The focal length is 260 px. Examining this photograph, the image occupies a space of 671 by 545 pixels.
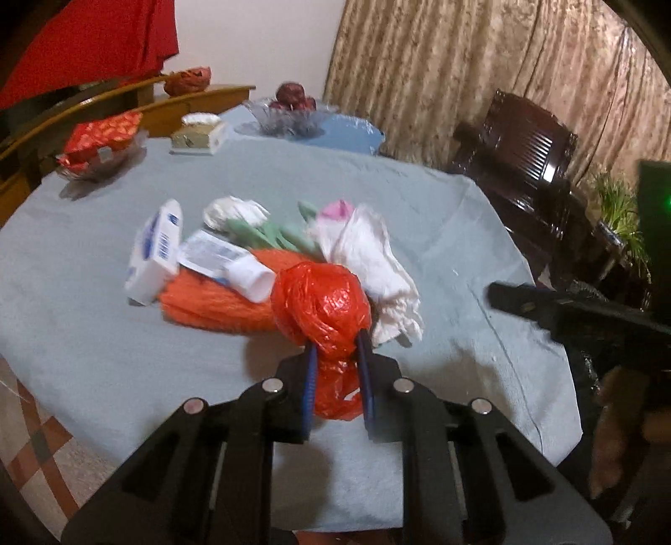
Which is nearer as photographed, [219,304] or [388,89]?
[219,304]

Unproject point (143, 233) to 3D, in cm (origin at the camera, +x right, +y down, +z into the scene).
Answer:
(-21.9, -4.6, 22.7)

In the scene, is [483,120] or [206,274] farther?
[483,120]

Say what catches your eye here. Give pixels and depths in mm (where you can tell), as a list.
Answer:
- tissue box (199, 136): 439 mm
- crumpled white tissue ball (235, 211): 271 mm
- red patterned packet (102, 136)
- orange foam net (218, 303)
- red plastic bag (325, 312): 121 mm
- white tube (228, 263): 181 mm

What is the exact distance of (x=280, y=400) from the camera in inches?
2.94

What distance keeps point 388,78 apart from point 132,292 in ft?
7.962

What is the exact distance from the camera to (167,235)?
0.722ft

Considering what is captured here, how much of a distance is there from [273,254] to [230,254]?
3.8 centimetres

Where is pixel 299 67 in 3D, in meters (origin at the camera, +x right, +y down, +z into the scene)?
(-0.334, -1.821, 1.705)

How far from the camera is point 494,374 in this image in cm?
21.4

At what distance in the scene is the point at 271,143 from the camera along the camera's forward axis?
52.7 cm

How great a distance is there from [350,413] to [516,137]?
2.007m

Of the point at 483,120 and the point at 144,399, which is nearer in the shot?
the point at 144,399

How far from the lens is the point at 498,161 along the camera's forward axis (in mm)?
1426

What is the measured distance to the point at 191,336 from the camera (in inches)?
7.73

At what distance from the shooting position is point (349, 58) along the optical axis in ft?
5.897

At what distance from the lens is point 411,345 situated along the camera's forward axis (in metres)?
0.229

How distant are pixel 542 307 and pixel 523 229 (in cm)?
136.1
